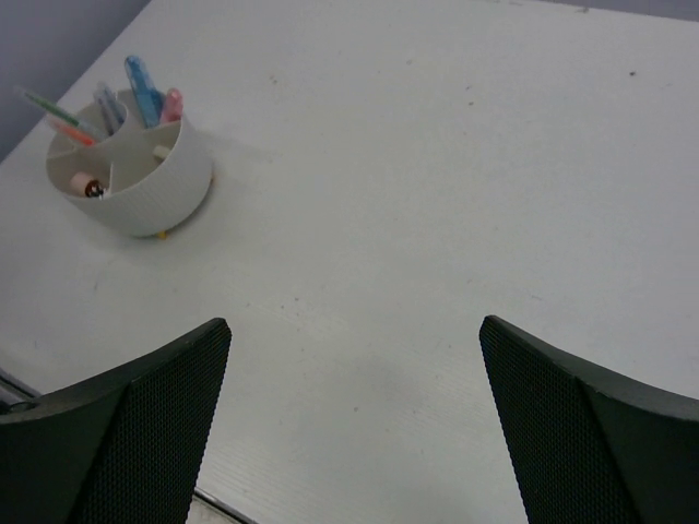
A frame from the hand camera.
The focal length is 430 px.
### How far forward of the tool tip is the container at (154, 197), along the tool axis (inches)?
About 9.7 inches, forward only.

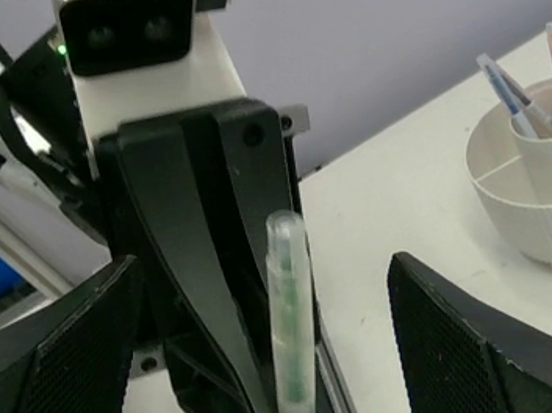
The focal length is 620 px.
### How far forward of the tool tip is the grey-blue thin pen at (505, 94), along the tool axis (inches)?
About 10.7 inches, forward only.

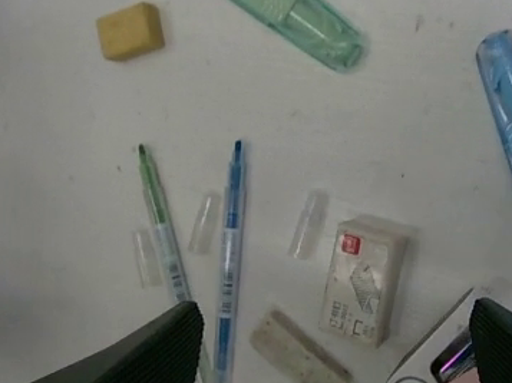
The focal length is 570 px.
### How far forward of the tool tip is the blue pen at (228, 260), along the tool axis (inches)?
About 3.8 inches, forward only.

